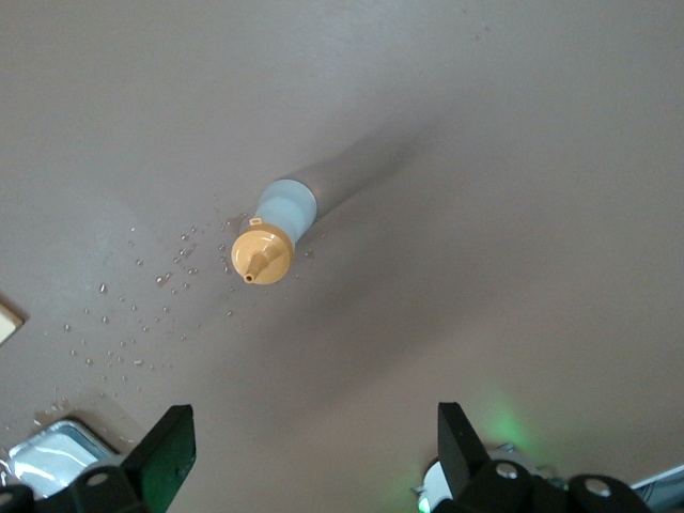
camera range to the spot at (359, 325): 22.8 inches.
lens-to-spot at (95, 157) distance: 19.6 inches.
camera-nearest of the spot at (302, 22) and the spot at (662, 296): The spot at (302, 22).
the spot at (354, 139) distance to camera: 18.8 inches.
